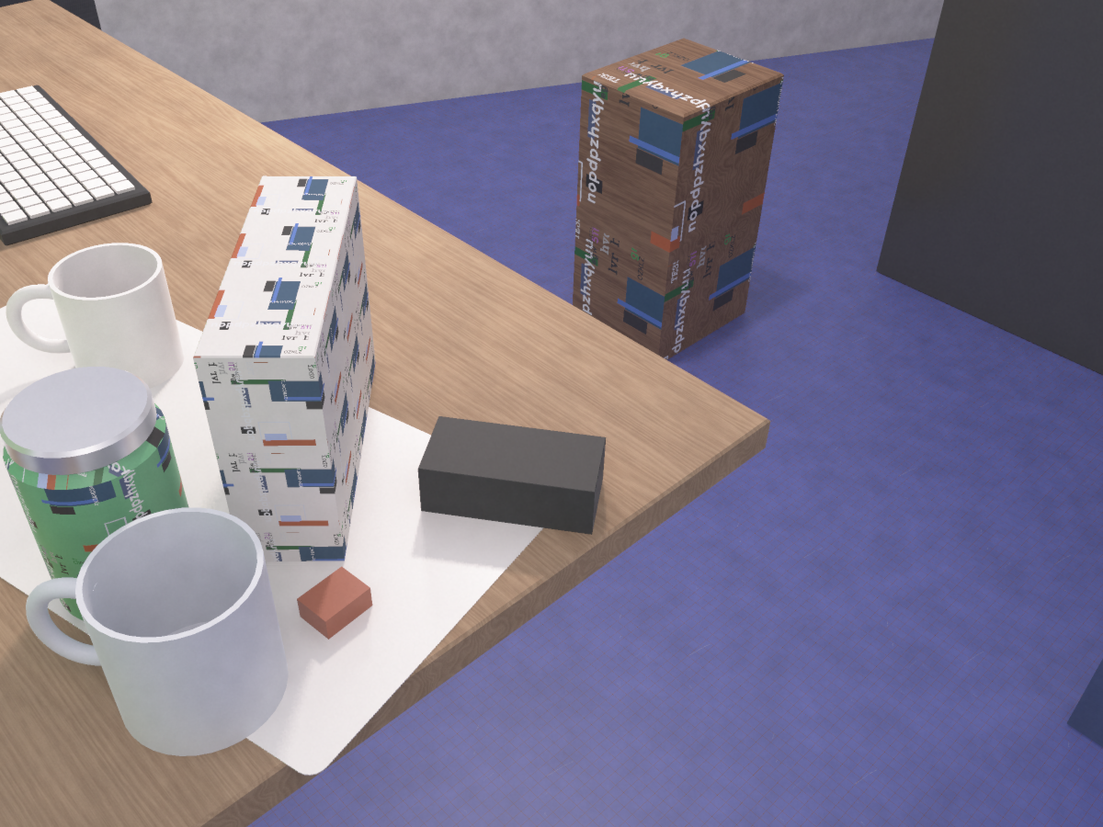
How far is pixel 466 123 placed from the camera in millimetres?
3234

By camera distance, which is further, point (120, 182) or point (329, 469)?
point (120, 182)

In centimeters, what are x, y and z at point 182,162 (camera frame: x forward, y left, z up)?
(104.0, 36.1, 24.6)

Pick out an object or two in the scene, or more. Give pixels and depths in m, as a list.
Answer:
- block [512,474]: 0.647 m
- mug [173,594]: 0.575 m

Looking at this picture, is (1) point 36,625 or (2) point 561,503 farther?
(2) point 561,503

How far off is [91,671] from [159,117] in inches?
28.60

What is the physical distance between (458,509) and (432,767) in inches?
38.77

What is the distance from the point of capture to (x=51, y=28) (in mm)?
1310

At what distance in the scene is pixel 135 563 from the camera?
21.52 inches

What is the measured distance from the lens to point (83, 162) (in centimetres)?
100.0

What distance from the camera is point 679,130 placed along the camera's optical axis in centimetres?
195.8

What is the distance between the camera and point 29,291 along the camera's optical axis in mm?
732

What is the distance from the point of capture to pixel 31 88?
1127mm

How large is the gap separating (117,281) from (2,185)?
0.925 feet

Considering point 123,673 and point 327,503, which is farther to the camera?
point 327,503

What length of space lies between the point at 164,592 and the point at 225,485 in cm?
6.6

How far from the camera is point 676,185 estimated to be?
202.4 cm

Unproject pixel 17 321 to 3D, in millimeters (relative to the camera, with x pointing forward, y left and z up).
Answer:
(745, 373, 65)
